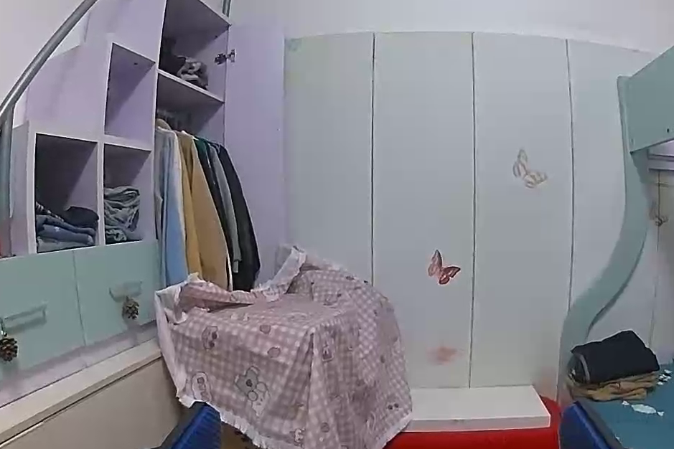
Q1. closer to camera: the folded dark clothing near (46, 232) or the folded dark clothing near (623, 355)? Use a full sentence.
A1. Between the folded dark clothing near (46, 232) and the folded dark clothing near (623, 355), the lens is nearest to the folded dark clothing near (46, 232).

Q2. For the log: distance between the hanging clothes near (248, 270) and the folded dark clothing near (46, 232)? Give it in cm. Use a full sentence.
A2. The folded dark clothing near (46, 232) lies at a distance from the hanging clothes near (248, 270) of about 87.3 centimeters.

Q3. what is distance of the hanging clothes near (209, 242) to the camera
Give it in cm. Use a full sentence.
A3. In camera coordinates, the hanging clothes near (209, 242) has a depth of 136.0 centimeters.

